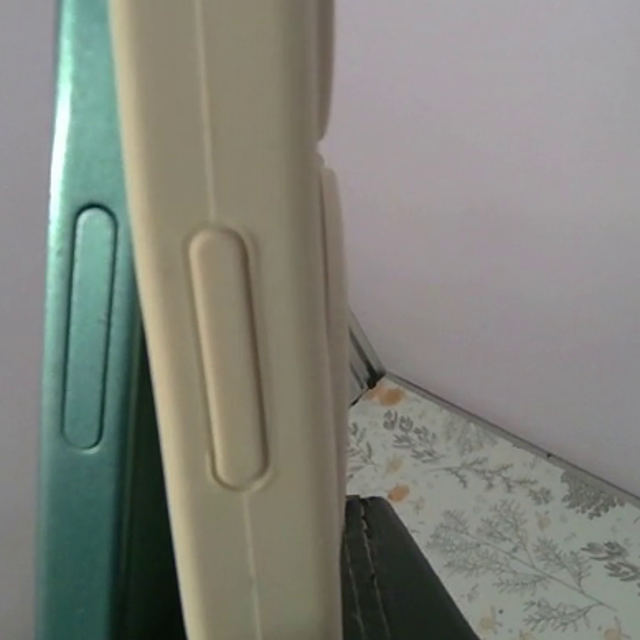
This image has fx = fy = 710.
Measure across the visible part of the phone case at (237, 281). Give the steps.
Real size ~ 1.2 cm
Edges: (140, 284), (329, 280)
Size in pixels = sqrt((329 - 140)**2 + (284 - 280)**2) = 189 px
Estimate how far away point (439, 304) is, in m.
0.615
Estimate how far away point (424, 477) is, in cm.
67.1
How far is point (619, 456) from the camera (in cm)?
53.3
